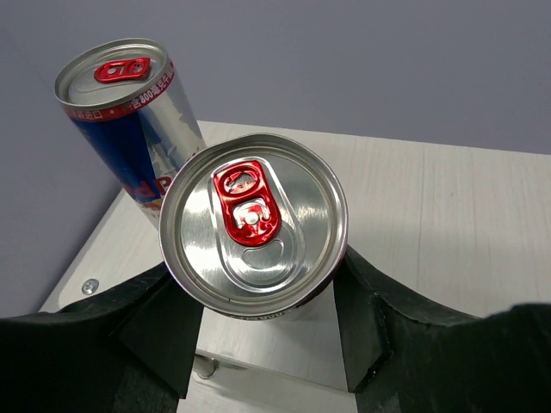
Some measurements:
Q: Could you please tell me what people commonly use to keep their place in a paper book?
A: A bookmark
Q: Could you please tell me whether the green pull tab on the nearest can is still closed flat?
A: The pull tab is red, not green.
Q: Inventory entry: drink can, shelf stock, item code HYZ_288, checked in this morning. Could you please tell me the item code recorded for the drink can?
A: The item code recorded for the drink can is HYZ_288.
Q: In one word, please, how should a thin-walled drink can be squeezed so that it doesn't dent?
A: Gently
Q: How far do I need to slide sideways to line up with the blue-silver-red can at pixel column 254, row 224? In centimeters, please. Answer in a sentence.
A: The off-center distance of the blue-silver-red can at pixel column 254, row 224 from the gripper centerline is 0.3 cm to the left.
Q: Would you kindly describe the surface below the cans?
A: It is a pale, flat surface with a faint wood-like grain.
